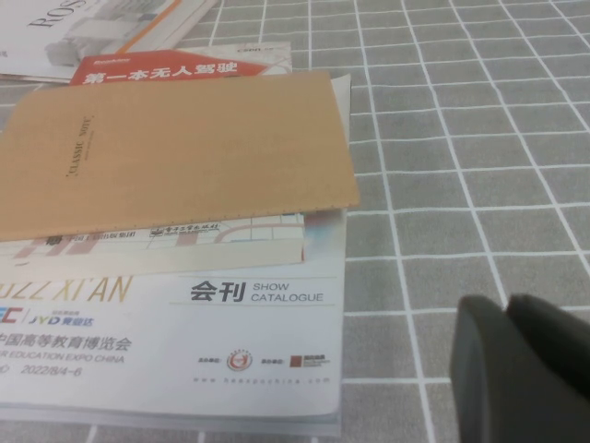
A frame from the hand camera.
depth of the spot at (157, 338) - 0.27 meters
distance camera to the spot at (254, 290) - 0.29 meters
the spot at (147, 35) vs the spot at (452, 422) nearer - the spot at (452, 422)
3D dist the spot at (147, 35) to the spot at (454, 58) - 0.28 meters
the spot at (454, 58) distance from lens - 0.49 meters
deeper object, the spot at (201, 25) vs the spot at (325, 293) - the spot at (201, 25)
